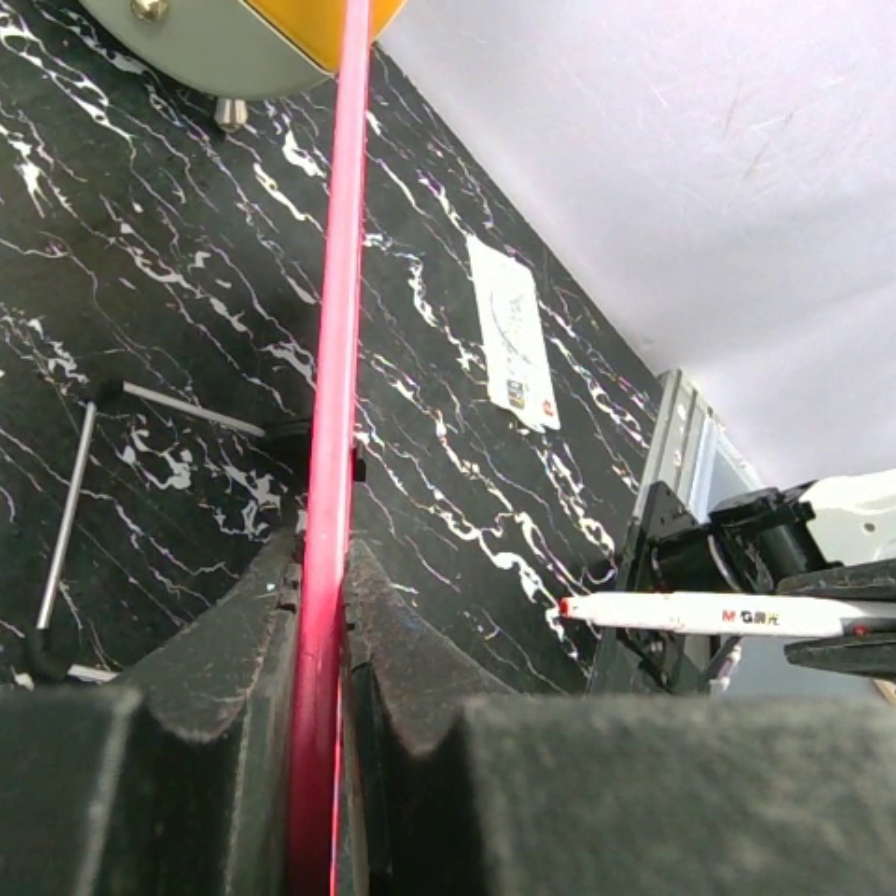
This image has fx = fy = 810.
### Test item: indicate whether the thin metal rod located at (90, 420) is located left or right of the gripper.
left

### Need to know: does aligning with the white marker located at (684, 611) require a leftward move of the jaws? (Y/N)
N

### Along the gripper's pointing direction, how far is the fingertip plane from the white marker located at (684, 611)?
1.4 cm

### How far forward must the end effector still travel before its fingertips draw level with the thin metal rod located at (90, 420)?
19.0 cm

